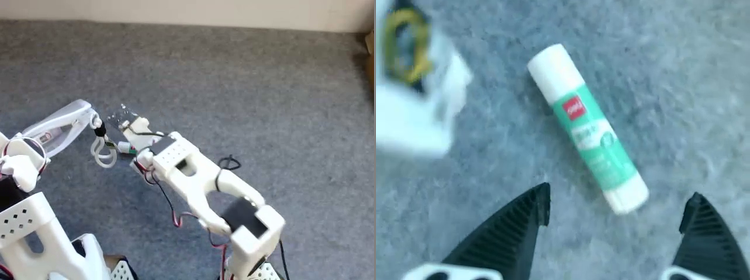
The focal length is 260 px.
Estimate depth: the glue stick at 586,127.
[a] 90 mm
[b] 127 mm
[c] 180 mm
[d] 254 mm
b

the depth at pixel 734,150?
[a] 34 mm
[b] 70 mm
[c] 146 mm
[d] 303 mm
c

Estimate the real-world distance between the glue stick at 586,127 and pixel 472,219.
[a] 133 mm
[b] 228 mm
[c] 77 mm
[d] 45 mm
c

distance from camera to pixel 650,140?
[a] 44 mm
[b] 143 mm
[c] 65 mm
[d] 97 mm
b

What distance separates pixel 550,220 from the camera?
[a] 624 mm
[b] 1309 mm
[c] 297 mm
[d] 142 mm
d

